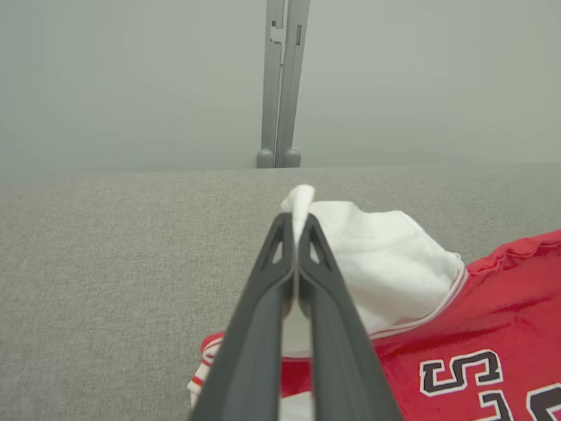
Please determine how far apart the grey post at [280, 73] and the point at [117, 291] are. Reply in plain English. Straight line: 20.8 inches.
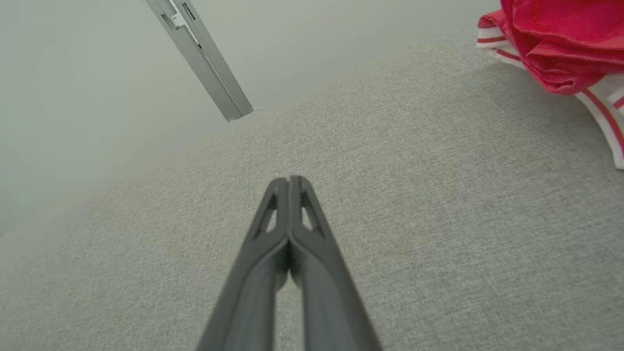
Please determine how far apart the point at [205, 28] and the garment at [618, 44] are. Reply in plain English. Straight line: 25.9 inches.
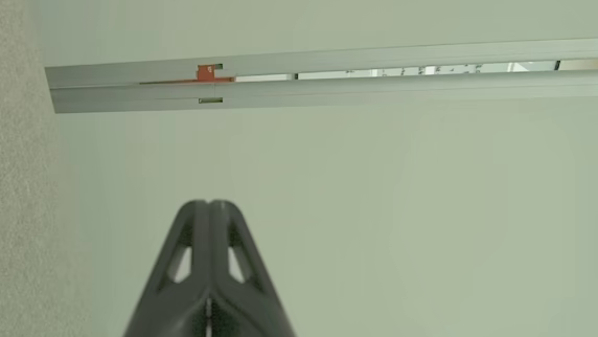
Please determine how far apart the point at [228, 166] and the point at [282, 116] are. Reply in plain English. Straight line: 4.4 inches.
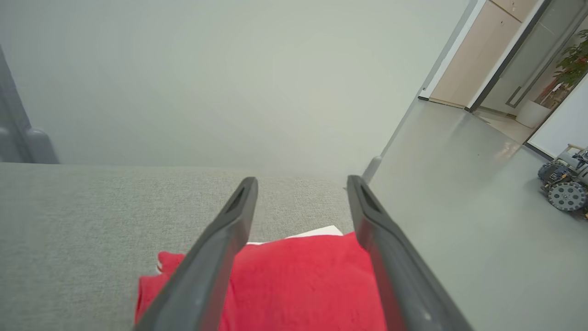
Please determine how far apart the point at [320, 118] and the point at [123, 279] are. Reply in plain English. Straight line: 22.4 inches.
